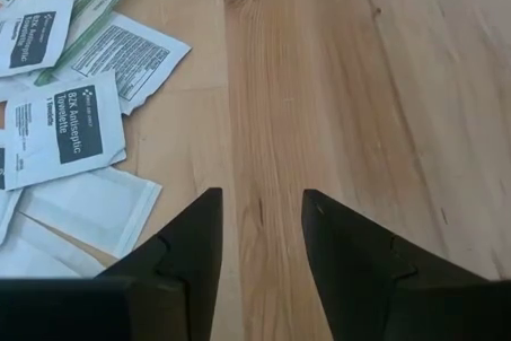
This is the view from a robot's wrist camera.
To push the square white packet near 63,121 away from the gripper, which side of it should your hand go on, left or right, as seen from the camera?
right
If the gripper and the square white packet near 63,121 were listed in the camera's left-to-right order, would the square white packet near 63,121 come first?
yes
